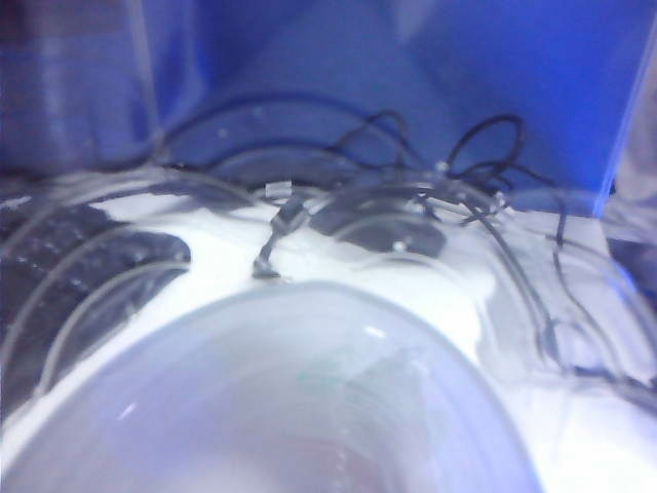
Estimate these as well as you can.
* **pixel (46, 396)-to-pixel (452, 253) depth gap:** 0.13 meters.
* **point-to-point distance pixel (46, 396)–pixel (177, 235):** 0.16 meters.
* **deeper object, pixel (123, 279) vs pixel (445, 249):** Pixel (445, 249).
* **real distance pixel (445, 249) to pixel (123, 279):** 0.22 meters.
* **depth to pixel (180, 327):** 0.26 meters.
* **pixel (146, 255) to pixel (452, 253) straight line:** 0.21 meters.
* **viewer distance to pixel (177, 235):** 0.35 meters.
